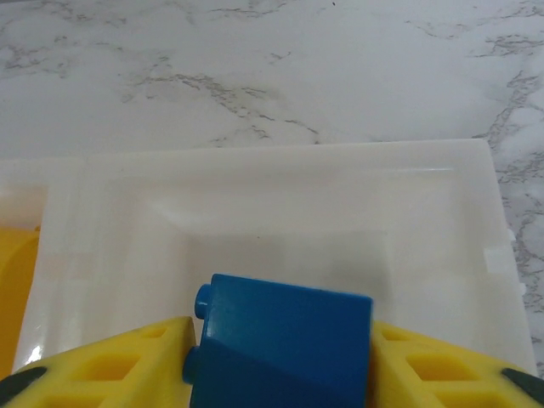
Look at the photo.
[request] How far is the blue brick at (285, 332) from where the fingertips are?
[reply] 1.9 cm.
